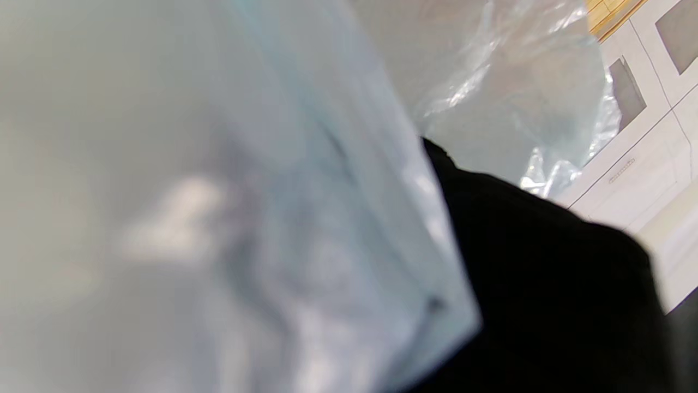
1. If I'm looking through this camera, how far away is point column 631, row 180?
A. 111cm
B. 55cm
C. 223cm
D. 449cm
B. 55cm
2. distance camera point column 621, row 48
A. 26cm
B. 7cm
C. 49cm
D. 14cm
C. 49cm
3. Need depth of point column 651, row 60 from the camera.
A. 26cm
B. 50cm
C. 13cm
B. 50cm
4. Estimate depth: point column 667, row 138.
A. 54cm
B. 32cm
A. 54cm
